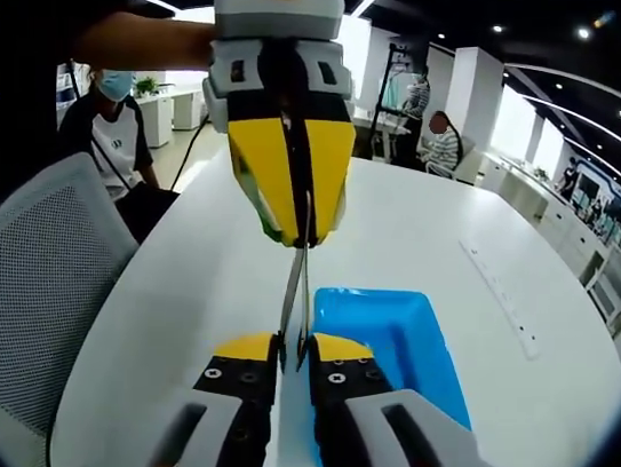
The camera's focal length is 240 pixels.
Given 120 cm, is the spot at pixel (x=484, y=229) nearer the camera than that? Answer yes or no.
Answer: Yes.
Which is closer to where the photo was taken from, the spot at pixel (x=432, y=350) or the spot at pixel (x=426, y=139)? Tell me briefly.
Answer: It looks like the spot at pixel (x=432, y=350) is nearer.
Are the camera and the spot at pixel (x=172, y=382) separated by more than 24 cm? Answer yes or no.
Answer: No.
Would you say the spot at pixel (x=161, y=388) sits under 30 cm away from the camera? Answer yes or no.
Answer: Yes.
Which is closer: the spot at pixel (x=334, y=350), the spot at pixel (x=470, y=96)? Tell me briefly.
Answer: The closer one is the spot at pixel (x=334, y=350).
